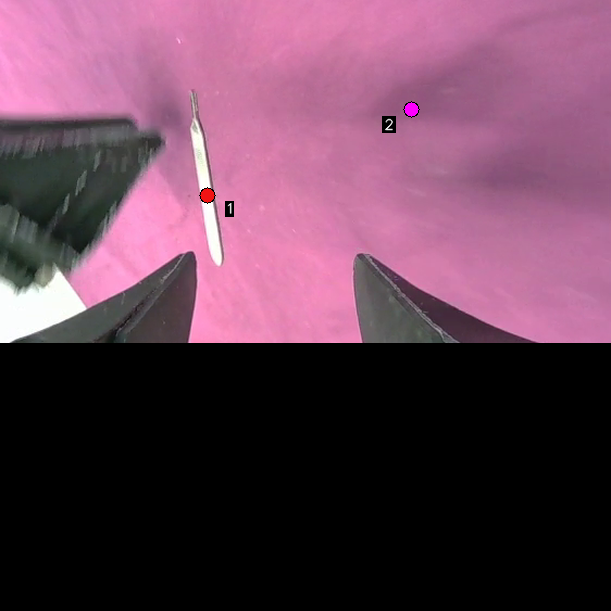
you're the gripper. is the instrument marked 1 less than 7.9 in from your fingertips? Yes
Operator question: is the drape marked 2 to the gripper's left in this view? No
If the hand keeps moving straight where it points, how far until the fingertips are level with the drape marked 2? About 2.1 in
